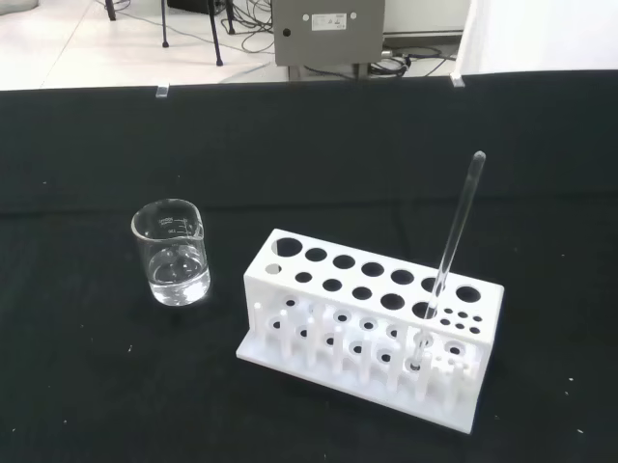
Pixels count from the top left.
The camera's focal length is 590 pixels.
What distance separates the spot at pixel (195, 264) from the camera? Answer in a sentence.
The camera is 61.6 centimeters from the spot at pixel (195, 264).
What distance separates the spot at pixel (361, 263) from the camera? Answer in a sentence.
The spot at pixel (361, 263) sits about 55.6 centimeters away.
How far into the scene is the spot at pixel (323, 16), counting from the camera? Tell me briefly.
Depth: 227.3 centimeters.
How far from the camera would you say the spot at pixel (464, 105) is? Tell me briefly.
About 94.8 centimeters.
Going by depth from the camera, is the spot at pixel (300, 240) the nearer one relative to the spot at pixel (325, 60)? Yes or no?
yes
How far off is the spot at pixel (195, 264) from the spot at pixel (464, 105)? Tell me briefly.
Estimated: 54.9 centimeters.
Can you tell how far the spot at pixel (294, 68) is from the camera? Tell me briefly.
About 250.8 centimeters.
